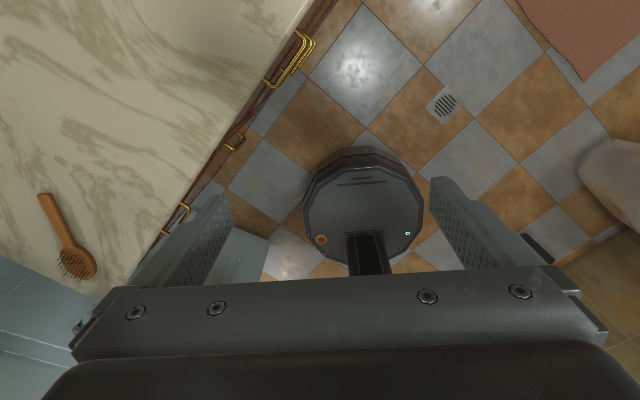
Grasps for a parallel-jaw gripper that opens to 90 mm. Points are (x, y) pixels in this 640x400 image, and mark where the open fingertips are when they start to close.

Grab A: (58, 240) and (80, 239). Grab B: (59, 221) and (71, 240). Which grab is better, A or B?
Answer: A

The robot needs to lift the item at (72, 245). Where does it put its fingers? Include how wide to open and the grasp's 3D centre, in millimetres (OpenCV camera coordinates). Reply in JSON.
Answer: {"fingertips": [[52, 233], [80, 230]], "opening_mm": 61, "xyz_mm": [-498, 63, 574]}

